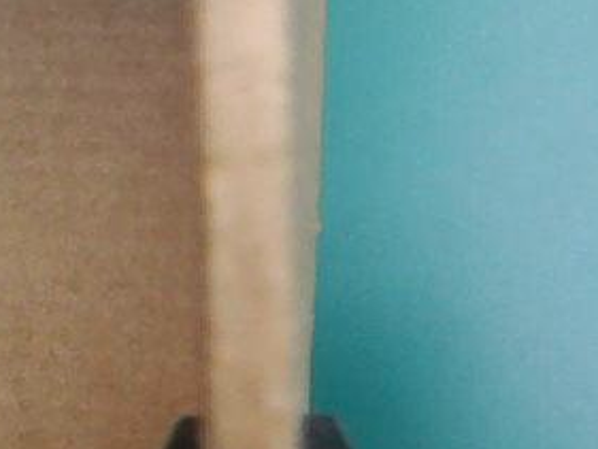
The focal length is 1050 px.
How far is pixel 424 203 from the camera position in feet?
1.029

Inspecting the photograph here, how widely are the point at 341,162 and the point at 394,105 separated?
24 millimetres

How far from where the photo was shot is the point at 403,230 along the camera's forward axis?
313mm

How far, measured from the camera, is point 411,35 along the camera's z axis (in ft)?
1.087

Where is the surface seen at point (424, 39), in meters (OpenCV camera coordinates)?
(0.039, -0.058, 0.330)

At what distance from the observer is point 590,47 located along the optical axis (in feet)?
1.042

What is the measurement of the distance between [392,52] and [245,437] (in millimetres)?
279

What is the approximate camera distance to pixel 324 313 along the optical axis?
0.310 metres

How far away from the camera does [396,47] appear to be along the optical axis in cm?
33.1

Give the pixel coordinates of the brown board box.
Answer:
[252, 75]

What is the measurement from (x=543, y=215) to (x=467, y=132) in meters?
0.034

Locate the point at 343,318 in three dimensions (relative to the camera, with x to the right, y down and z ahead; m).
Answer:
(0.013, 0.027, 0.308)

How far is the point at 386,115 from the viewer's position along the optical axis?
32.5 centimetres

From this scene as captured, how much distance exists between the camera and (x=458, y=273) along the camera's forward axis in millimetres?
305
